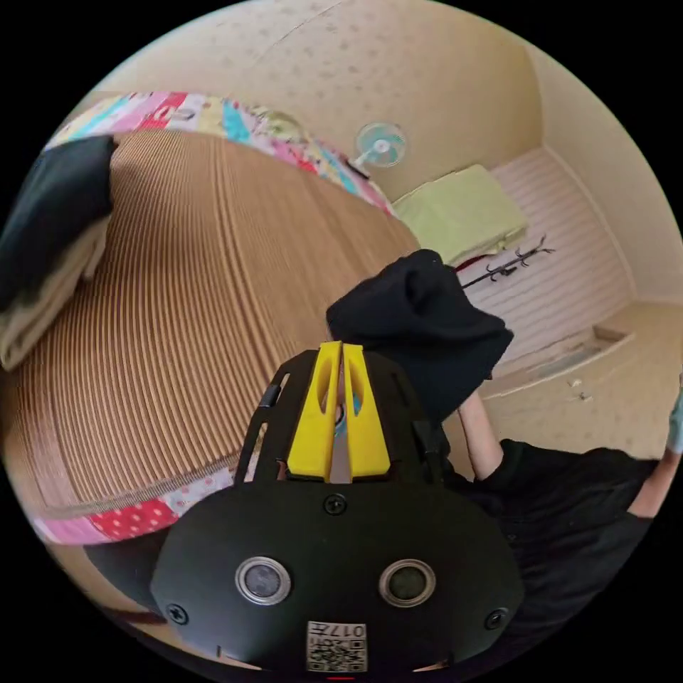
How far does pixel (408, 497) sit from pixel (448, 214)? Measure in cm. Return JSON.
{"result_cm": 255.5}

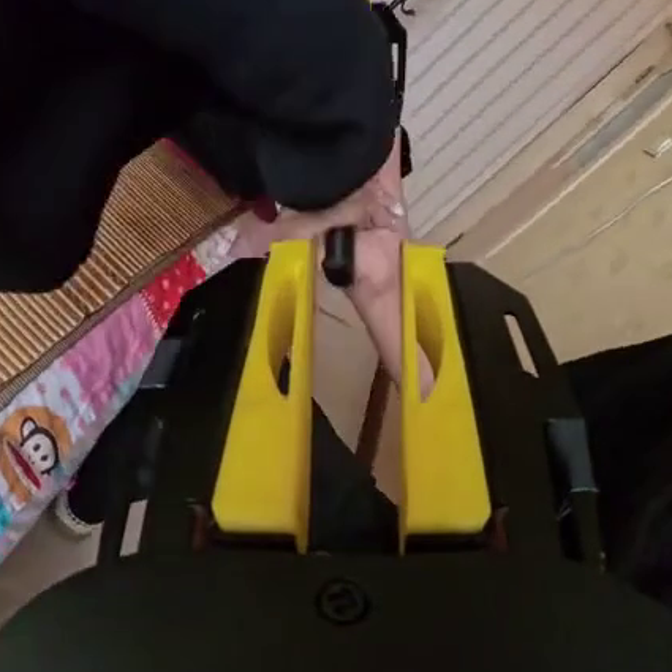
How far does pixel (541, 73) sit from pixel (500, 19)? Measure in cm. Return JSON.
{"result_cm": 41.3}

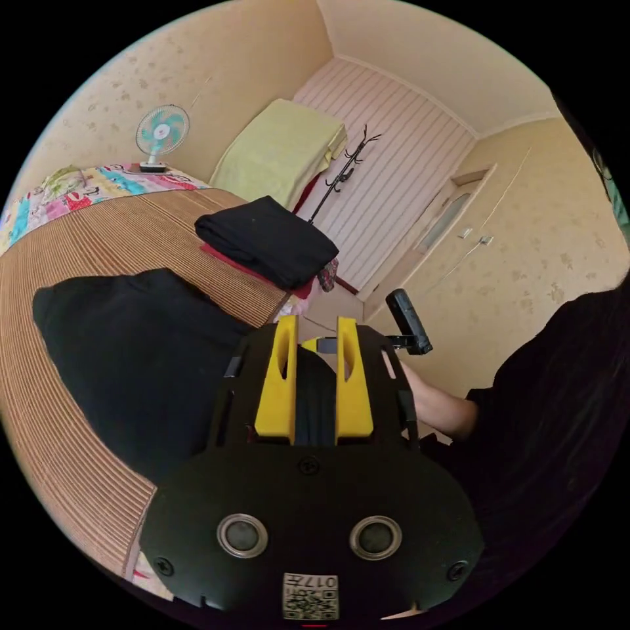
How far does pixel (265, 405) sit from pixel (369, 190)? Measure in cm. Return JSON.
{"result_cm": 264.4}

